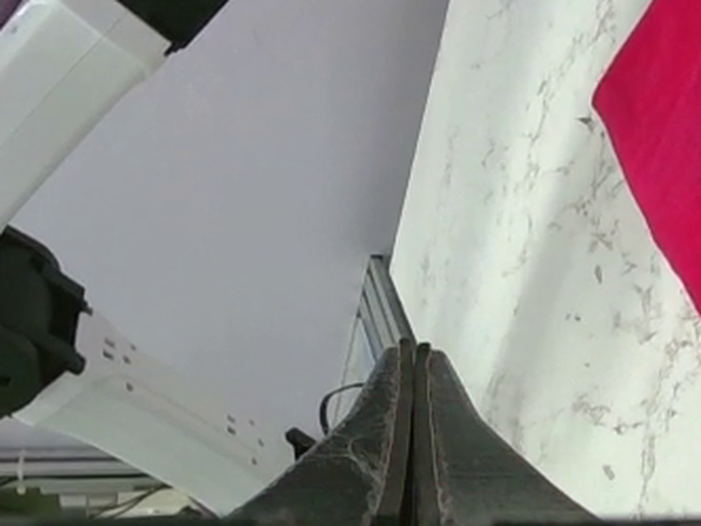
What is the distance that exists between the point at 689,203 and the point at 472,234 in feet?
1.014

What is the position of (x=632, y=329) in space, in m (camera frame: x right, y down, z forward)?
(0.142, 0.033, 0.404)

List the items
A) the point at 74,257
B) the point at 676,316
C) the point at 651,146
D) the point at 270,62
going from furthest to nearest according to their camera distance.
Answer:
the point at 74,257, the point at 270,62, the point at 676,316, the point at 651,146

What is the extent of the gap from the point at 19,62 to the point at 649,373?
31.8 centimetres

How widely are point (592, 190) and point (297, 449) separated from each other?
29.7cm

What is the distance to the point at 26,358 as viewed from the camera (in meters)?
0.444

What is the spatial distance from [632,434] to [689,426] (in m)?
0.047

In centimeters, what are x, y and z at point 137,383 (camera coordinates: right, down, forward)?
(-12.7, 7.3, 51.2)

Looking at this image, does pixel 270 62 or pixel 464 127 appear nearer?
pixel 464 127

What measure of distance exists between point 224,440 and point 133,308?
37.3 cm

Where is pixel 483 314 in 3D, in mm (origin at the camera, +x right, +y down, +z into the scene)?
(97, 37, 592)

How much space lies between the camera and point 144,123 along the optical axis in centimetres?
77.5

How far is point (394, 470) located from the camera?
9.0cm

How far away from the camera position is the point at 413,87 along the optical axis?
2.624 ft

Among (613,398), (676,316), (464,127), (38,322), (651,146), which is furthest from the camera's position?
(464,127)

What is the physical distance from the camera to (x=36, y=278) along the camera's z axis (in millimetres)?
482

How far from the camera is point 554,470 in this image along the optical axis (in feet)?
1.563

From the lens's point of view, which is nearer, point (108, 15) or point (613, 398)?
point (108, 15)

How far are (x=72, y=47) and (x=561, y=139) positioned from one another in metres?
0.277

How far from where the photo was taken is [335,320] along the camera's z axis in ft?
3.099

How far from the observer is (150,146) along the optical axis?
31.08 inches

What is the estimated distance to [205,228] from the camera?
0.849 meters

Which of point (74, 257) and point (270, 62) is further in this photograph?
point (74, 257)
